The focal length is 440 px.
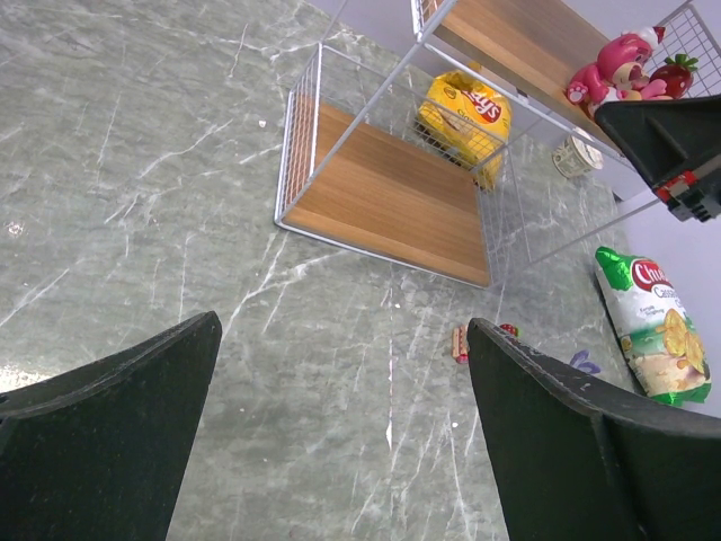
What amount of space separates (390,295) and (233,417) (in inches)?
8.56

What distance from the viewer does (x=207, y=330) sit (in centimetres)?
14.1

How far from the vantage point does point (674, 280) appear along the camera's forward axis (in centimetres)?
84.9

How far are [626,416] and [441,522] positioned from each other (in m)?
0.41

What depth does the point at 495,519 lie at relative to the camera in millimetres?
455

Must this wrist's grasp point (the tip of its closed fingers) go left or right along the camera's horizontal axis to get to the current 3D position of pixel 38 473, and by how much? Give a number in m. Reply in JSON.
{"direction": "left", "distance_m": 0.044}

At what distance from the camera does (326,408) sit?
1.327 feet

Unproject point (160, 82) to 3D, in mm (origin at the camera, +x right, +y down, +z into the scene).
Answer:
(-204, -196, 450)

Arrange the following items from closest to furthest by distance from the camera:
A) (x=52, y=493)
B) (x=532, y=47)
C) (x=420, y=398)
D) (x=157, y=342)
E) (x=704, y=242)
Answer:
(x=52, y=493)
(x=157, y=342)
(x=532, y=47)
(x=420, y=398)
(x=704, y=242)

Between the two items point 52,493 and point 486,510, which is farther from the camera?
point 486,510

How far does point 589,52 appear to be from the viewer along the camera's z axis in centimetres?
41.7

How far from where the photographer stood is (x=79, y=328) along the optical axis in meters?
0.33

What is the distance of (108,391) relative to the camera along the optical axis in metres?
0.09

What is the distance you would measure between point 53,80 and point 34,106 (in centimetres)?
3.5

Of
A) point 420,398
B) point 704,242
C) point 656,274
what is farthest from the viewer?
point 704,242

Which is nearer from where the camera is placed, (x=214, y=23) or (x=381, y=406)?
(x=381, y=406)

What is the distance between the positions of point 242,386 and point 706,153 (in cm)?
36.1

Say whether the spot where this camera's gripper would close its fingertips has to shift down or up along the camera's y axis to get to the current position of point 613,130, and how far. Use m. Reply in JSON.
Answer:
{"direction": "up", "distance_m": 0.117}

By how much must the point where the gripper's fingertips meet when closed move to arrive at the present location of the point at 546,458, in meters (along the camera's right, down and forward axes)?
(0.042, 0.018, -0.065)

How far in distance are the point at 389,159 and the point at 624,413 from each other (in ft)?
1.74

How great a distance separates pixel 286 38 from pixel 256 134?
0.18 meters

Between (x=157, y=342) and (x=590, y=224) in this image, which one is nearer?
(x=157, y=342)

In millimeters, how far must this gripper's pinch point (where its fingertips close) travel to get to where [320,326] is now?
291

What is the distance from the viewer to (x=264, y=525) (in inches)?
13.34

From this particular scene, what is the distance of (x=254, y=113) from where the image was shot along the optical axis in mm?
501

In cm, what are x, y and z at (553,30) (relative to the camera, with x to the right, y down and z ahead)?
(17.3, -21.6, 38.8)

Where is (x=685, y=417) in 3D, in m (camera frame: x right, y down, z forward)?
(0.051, 0.023, 0.068)
